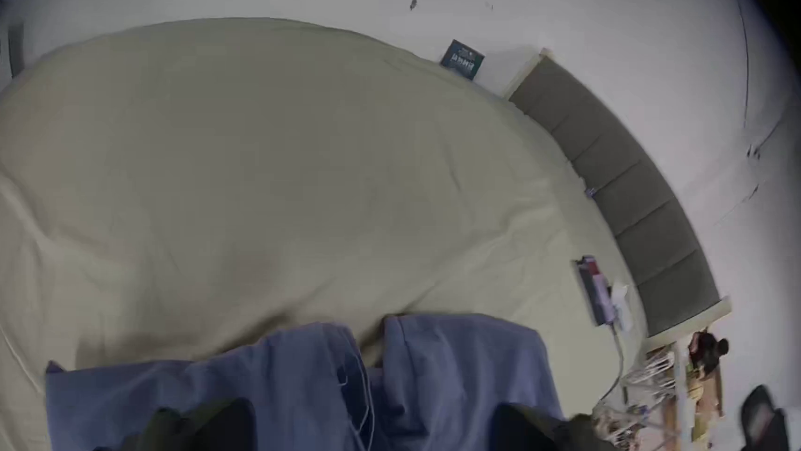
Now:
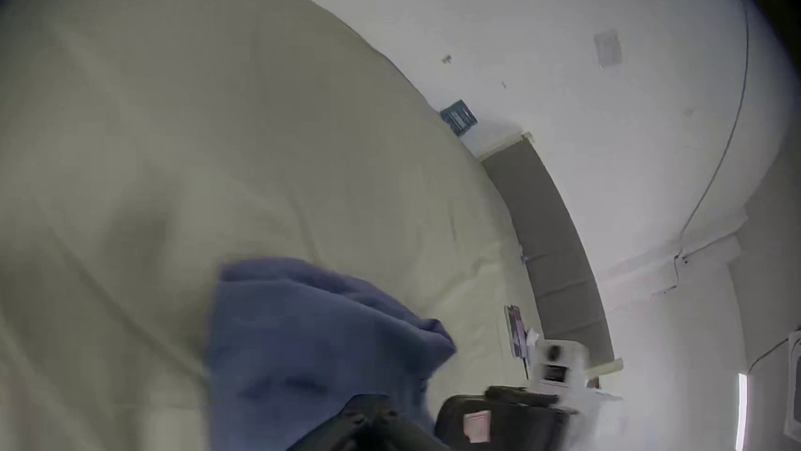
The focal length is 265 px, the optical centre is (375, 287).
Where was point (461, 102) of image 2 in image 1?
[455, 43]
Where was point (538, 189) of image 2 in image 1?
[578, 106]
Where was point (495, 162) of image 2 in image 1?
[522, 93]
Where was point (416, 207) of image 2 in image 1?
[366, 165]
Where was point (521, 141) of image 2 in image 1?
[541, 60]
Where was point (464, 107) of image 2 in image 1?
[462, 46]
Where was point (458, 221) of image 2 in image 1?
[465, 164]
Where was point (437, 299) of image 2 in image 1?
[412, 284]
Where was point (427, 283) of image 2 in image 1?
[386, 264]
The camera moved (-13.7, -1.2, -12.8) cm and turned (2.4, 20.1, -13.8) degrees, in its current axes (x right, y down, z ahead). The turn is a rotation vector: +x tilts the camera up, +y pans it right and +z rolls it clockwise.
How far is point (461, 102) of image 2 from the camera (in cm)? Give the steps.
Same point in image 1: (455, 43)
Lens distortion: too large to triangulate
Estimated depth ≈ 99.8 cm
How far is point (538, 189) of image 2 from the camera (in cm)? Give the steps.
Same point in image 1: (578, 106)
Lens distortion: too large to triangulate
Estimated depth ≈ 103.2 cm
